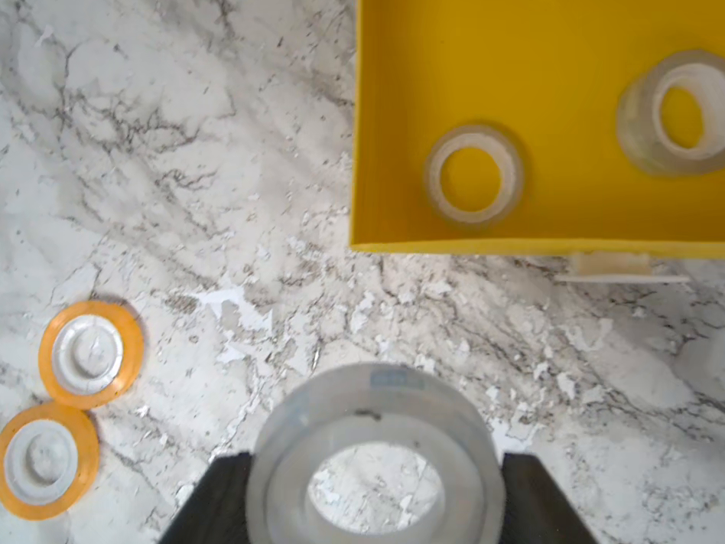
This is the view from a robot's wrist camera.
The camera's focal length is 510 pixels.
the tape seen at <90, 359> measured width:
5.6 cm
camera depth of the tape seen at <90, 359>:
28.5 cm
